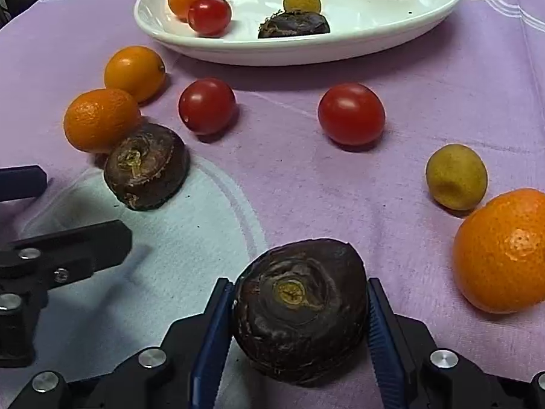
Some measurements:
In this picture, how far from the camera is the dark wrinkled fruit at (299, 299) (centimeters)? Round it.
11 centimeters.
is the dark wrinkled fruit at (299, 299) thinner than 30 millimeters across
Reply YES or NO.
NO.
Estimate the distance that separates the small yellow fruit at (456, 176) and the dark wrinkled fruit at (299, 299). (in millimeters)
78 millimeters.
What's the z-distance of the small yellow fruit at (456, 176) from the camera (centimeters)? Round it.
14 centimeters.
